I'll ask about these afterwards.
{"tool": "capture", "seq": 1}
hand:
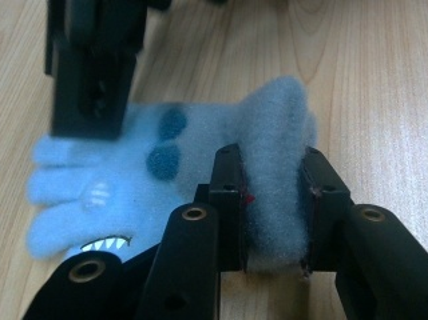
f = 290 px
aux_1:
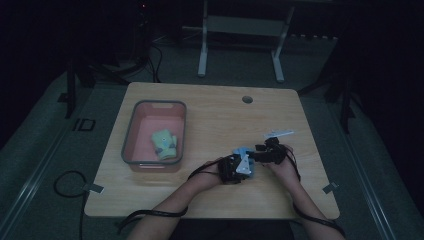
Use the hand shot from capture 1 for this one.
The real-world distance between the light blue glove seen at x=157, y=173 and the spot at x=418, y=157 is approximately 10.0 cm.
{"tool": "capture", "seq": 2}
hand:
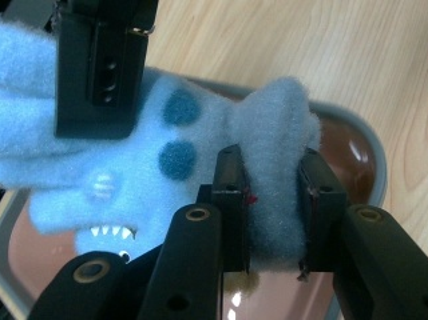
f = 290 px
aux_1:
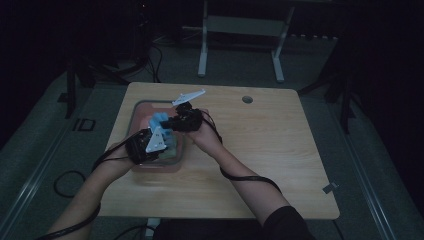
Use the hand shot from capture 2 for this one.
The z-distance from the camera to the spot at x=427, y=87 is 20.5 cm.
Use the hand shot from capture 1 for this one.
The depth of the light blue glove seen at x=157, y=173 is 10.5 cm.
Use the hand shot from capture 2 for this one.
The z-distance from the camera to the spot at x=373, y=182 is 12.7 cm.
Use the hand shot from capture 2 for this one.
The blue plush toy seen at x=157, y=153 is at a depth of 11.8 cm.
